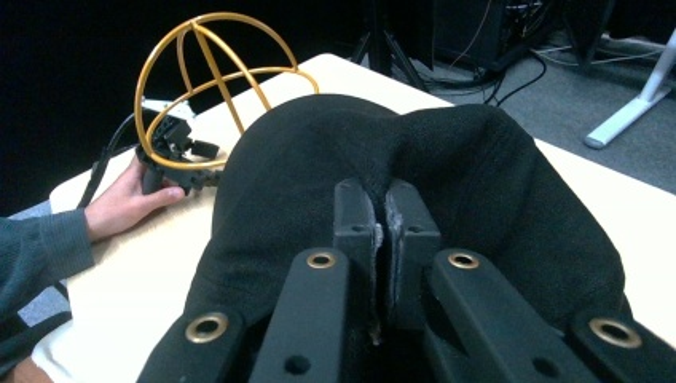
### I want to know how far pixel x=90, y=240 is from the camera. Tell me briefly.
Depth: 452 millimetres.

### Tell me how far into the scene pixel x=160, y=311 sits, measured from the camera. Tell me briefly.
I'd estimate 390 millimetres.

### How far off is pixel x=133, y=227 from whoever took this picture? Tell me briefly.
The depth is 491 millimetres.

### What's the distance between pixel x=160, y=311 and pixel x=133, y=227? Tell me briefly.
Around 160 millimetres, point to point.

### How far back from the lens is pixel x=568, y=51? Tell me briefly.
Close to 1778 millimetres.

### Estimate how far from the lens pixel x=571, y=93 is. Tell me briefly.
Roughly 1535 millimetres from the viewpoint.

